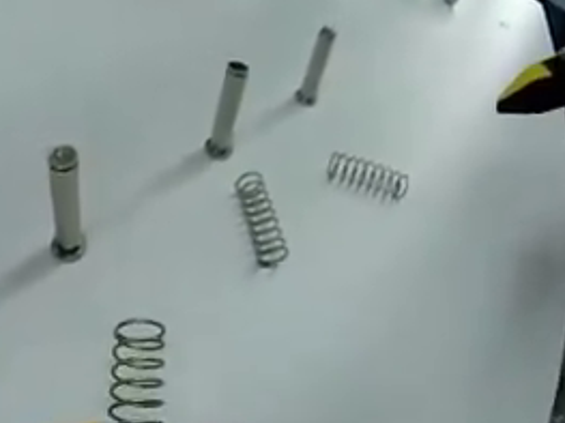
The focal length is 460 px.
camera to the spring at x=136, y=378 distance pls
Tell me briefly. Answer: 0.162 m.
Which sits further from the lens, pixel x=127, y=303 or pixel x=480, y=95? Tell me briefly. Answer: Pixel x=480, y=95.
depth from camera for pixel x=224, y=288
Tell me briefly. Answer: Roughly 0.204 m from the viewpoint.
Tell me how far into the scene pixel x=422, y=301 sits, measured from the camera. Tell me briefly. Answer: Roughly 0.237 m from the viewpoint.
Guess how far pixel x=379, y=198 is from the lens. Tell me briefly. Answer: Somewhere near 0.282 m.
Please tell me the depth of pixel x=16, y=93 as seen from the camera. Answer in a sentence. Answer: It's about 0.253 m away.
